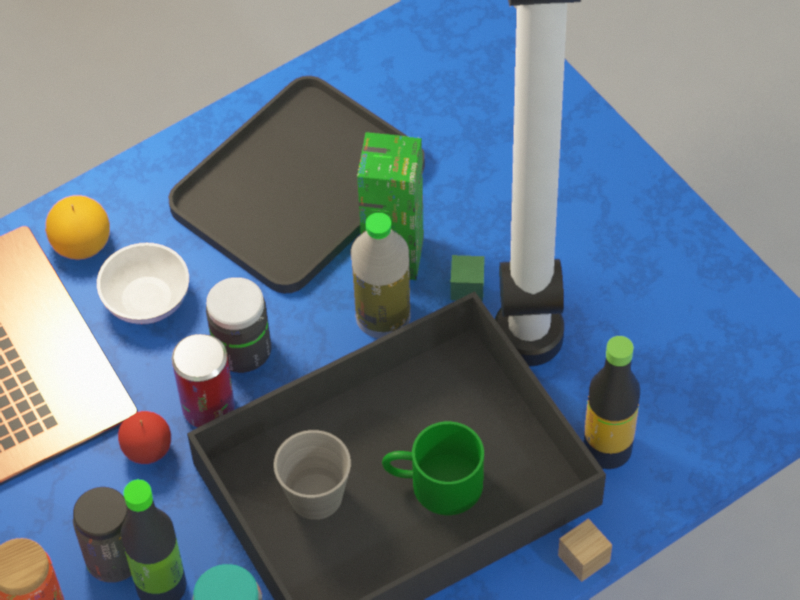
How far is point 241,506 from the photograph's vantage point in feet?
8.416

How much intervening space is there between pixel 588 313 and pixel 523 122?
44.5 centimetres

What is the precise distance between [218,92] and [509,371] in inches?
52.53

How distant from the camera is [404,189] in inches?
101.68

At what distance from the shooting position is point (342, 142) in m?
2.868

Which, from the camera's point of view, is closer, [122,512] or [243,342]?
[122,512]

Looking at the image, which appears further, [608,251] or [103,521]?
[608,251]

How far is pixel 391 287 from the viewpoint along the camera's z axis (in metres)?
2.604

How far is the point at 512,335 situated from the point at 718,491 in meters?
0.319

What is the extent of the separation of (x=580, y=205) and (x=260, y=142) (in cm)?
43.9

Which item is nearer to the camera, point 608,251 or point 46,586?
point 46,586

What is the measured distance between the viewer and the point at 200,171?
2.834m

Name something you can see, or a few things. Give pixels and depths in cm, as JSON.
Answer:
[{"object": "tray", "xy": [283, 185], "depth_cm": 283.0}]

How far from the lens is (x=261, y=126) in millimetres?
2886

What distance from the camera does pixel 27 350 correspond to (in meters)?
2.684

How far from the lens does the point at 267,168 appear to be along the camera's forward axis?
9.337ft

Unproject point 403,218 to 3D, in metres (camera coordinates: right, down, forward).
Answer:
(0.004, -0.101, 2.633)

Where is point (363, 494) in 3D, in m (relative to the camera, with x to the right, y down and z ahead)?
(-0.044, 0.235, 2.571)
